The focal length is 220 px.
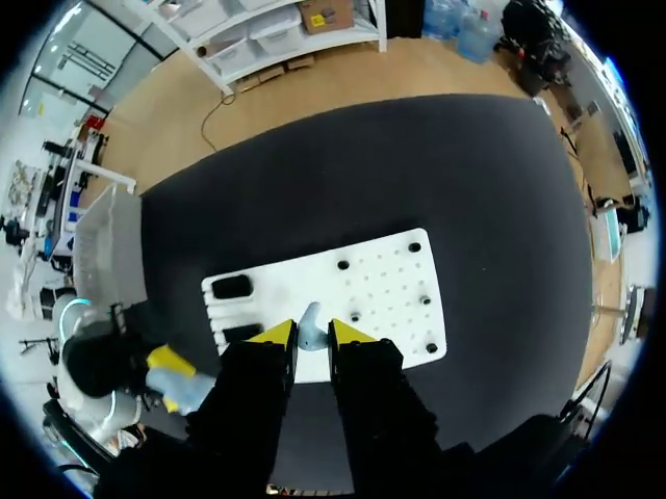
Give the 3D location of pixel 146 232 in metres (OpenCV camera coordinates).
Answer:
(-0.336, -0.020, 0.329)

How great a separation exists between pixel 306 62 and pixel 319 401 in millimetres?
1655

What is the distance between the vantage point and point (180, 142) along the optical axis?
134.4cm

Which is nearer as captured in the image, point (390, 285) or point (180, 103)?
point (390, 285)

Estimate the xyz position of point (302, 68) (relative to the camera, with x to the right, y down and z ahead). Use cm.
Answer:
(-12.1, -119.5, 115.4)

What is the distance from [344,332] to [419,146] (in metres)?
0.242

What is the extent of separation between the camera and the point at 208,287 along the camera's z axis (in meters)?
0.274

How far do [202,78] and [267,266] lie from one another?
7.118 ft

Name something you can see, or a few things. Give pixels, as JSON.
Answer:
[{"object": "small pale-blue earbud", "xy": [311, 323]}]

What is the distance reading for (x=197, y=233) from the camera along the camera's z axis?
0.297 metres

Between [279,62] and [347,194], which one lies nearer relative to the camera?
[347,194]

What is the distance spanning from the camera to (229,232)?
0.932 feet

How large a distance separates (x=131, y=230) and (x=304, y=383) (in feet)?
1.320

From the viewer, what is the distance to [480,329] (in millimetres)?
203

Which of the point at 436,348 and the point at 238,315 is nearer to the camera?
the point at 436,348

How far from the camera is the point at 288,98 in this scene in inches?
45.37

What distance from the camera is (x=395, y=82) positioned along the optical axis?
1.012 meters

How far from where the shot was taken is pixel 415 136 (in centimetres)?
23.9
